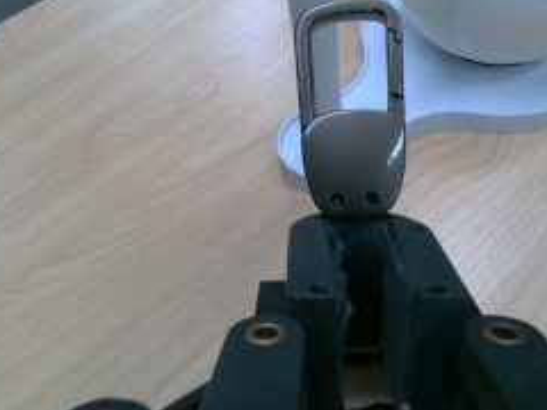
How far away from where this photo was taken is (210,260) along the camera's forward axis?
0.875 feet

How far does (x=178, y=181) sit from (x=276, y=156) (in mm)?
60

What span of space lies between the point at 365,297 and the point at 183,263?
0.180 m

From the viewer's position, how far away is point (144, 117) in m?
0.337

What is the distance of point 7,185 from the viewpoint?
319mm

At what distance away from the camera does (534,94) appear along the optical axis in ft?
0.931

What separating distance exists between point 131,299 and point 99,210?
6.5cm

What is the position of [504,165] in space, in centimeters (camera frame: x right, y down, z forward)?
(13.2, -2.3, 27.4)

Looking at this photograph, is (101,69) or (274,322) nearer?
(274,322)

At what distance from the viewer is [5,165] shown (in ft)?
1.082

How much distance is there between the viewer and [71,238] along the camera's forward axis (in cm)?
28.9

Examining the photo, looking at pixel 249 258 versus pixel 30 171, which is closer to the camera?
pixel 249 258

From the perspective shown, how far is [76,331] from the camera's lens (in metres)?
0.255

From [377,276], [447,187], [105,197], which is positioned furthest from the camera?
[105,197]

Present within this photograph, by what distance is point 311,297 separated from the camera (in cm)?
7.8

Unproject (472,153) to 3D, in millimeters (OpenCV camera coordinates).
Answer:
(116, -30, 282)

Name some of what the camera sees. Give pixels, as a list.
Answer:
- carabiner clip (352, 115)

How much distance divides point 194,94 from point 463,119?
176 millimetres
